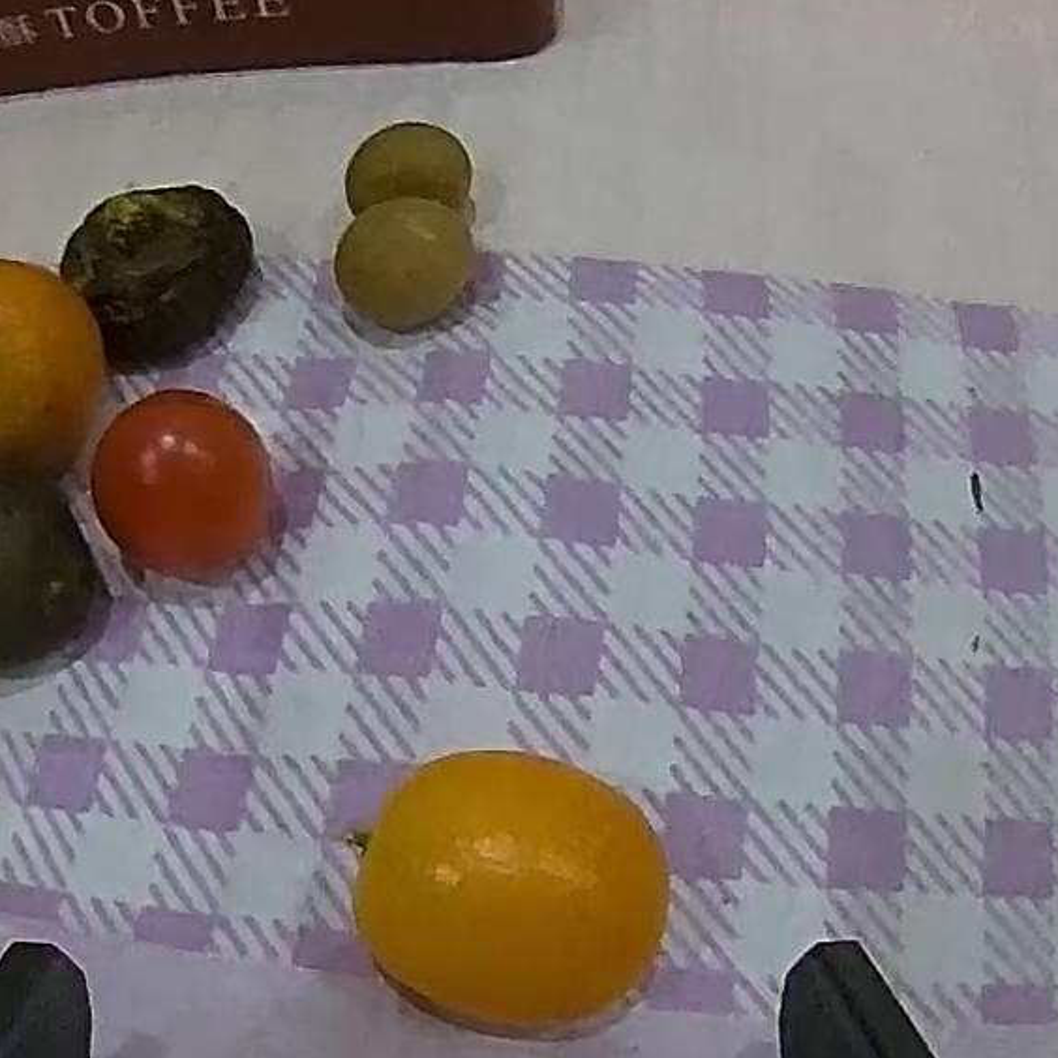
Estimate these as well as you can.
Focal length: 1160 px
If someone who confuses left with right were asked to point at the object on the left here, which would they point at, the oval yellow-orange citrus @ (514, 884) or the dark wrinkled fruit @ (160, 257)?
Answer:
the oval yellow-orange citrus
Seen from the camera, does reaching the dark wrinkled fruit @ (160, 257) from its right put the hand between the oval yellow-orange citrus and the dark wrinkled fruit @ (160, 257)?
Answer:
yes
